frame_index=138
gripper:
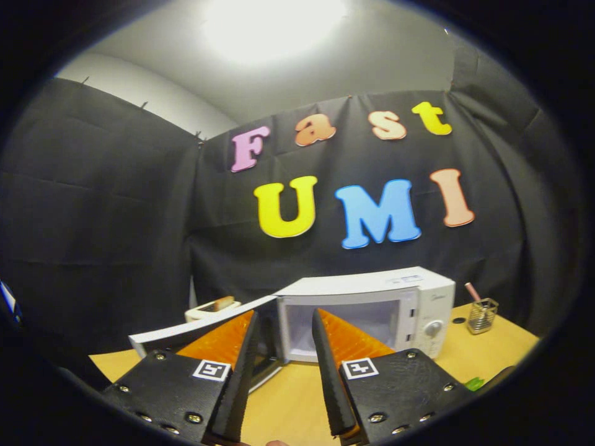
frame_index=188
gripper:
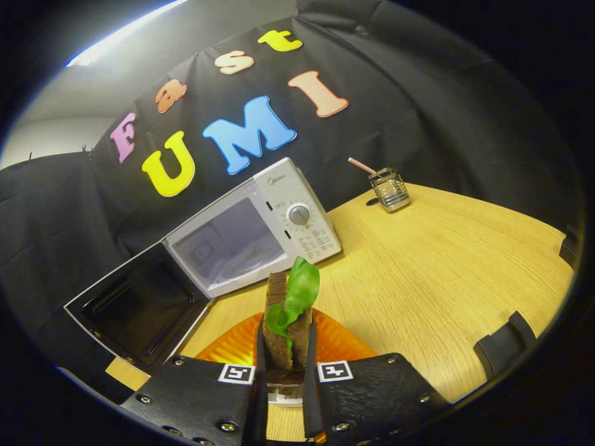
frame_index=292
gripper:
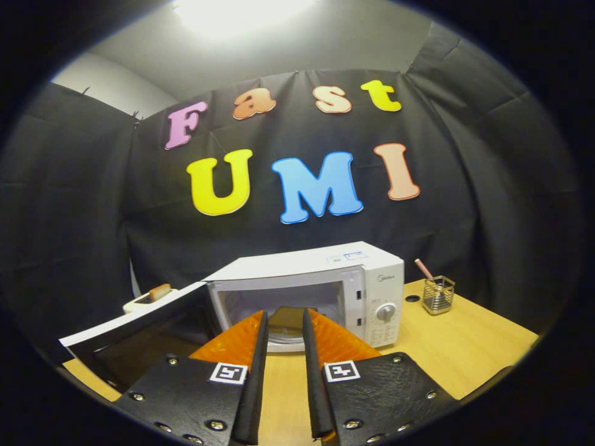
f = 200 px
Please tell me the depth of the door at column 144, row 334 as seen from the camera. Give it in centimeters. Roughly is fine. Approx. 16 cm.
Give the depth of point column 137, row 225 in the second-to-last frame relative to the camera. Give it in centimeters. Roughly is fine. Approx. 91 cm.
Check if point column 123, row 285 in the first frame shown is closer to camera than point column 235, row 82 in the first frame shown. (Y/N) Y.
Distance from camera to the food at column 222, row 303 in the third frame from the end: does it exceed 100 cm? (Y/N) N.
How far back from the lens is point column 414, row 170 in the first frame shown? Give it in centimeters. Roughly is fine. Approx. 80 cm.
